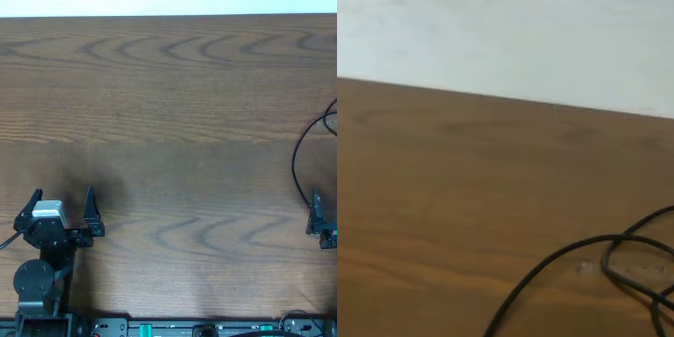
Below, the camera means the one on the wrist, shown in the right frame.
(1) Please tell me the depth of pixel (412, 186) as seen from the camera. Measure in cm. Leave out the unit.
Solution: 42.8
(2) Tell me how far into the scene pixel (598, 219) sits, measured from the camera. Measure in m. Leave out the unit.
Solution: 0.398
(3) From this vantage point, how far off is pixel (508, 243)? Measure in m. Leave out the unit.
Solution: 0.367
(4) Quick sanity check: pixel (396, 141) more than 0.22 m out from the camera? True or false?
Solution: true
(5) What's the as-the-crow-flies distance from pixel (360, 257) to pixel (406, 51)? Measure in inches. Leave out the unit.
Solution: 12.6
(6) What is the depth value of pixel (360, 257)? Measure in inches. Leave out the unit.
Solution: 13.8
